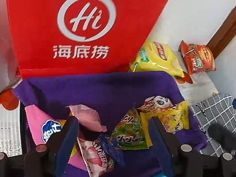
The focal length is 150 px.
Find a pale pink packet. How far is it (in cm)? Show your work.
Location: (89, 116)
Edges: (70, 106), (106, 129)
Span in the image = √((106 − 70)² + (129 − 106)²) = 43 px
True span ≈ 6.7 cm
Depth = focal length × true span ÷ span in the image = 150 × 6.7 ÷ 43 = 23.4 cm
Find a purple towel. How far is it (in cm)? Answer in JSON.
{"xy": [97, 89], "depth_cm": 30.1}
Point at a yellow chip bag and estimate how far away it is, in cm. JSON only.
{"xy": [155, 58], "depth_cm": 37.3}
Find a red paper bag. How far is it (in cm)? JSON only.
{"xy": [79, 9], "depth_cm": 18.0}
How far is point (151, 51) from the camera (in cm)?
37.7
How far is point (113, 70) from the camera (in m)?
0.30
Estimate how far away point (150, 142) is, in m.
0.23
